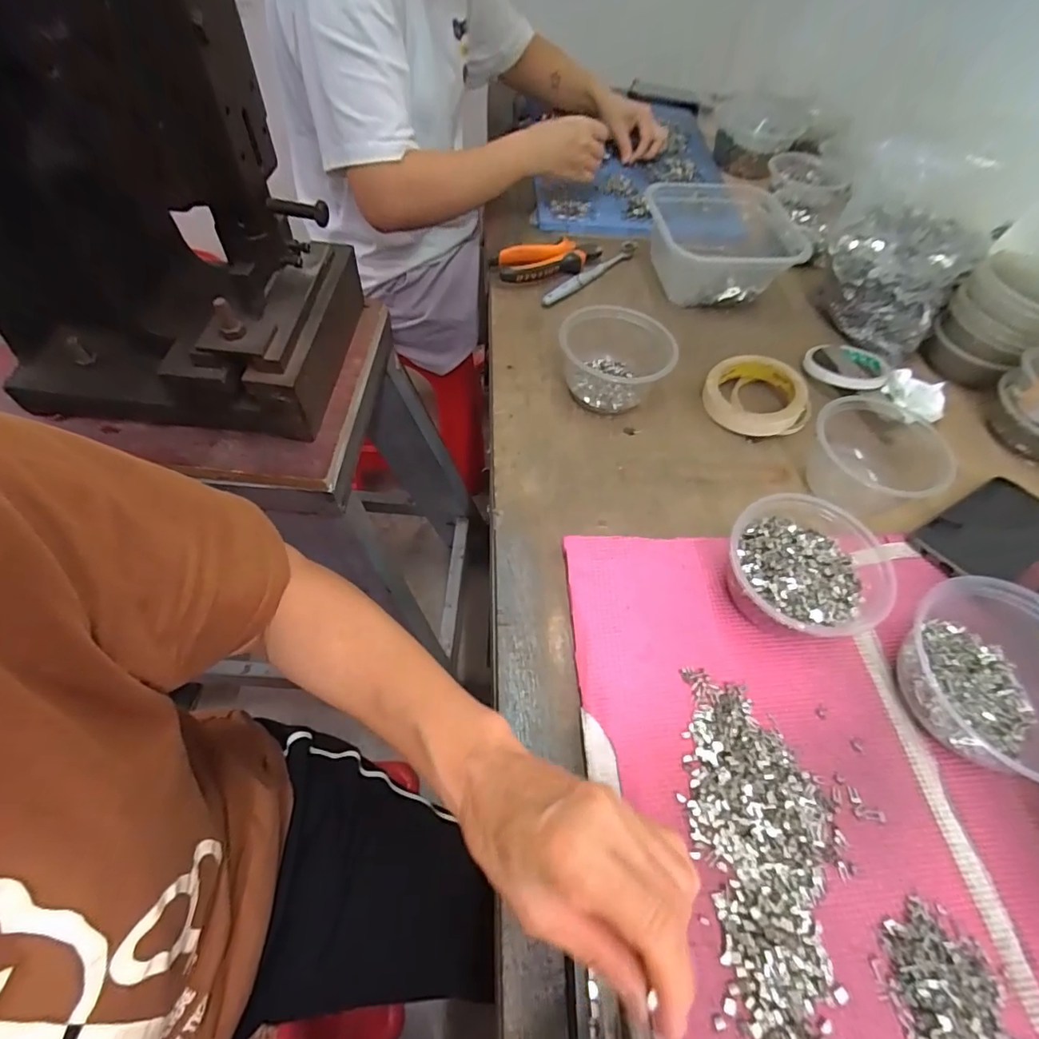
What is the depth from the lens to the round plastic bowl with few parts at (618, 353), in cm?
53.0
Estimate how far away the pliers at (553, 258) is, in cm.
65.2
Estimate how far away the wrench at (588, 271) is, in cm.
66.1
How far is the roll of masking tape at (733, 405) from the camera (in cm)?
54.3
